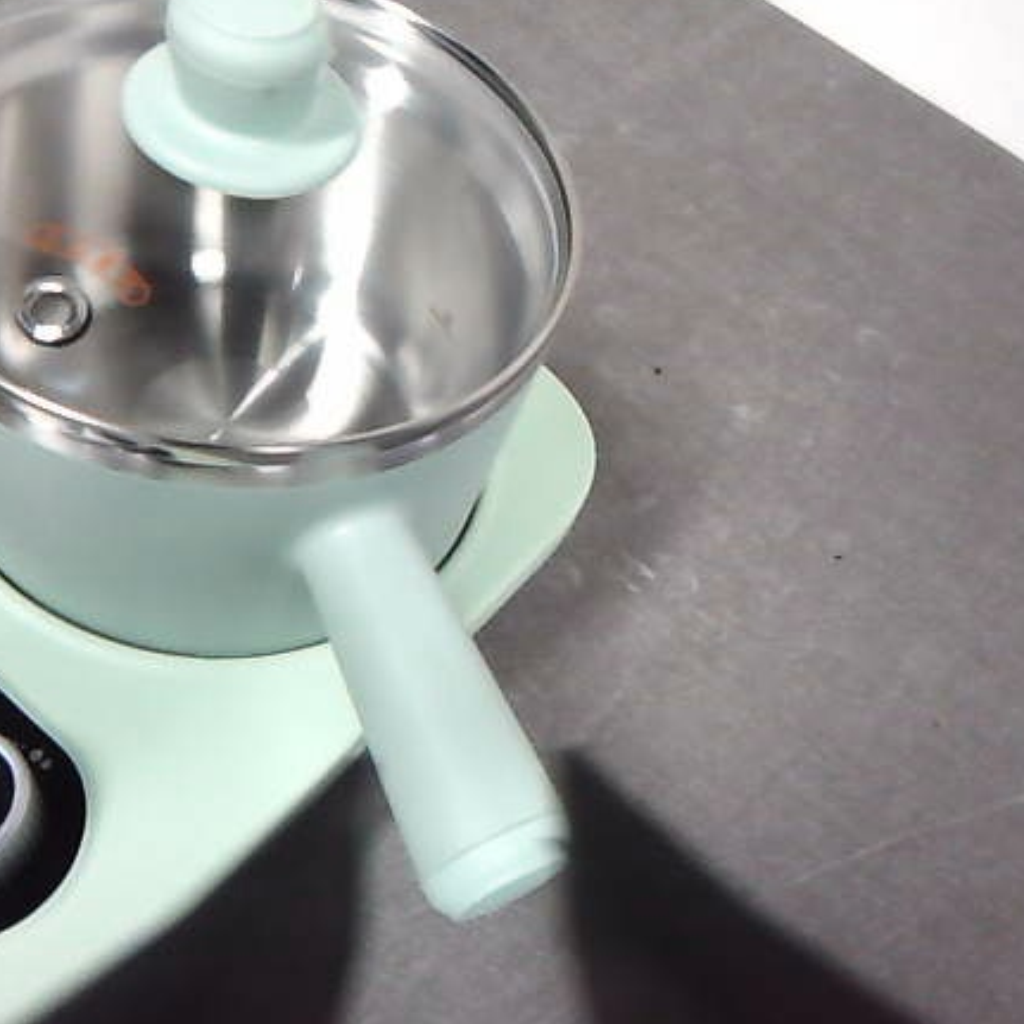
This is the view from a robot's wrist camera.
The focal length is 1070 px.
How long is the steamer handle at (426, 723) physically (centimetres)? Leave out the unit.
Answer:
8
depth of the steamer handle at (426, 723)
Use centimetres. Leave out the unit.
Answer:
21
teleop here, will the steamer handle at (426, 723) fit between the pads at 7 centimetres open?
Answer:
yes
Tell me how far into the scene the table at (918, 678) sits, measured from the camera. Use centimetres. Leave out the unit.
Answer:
39
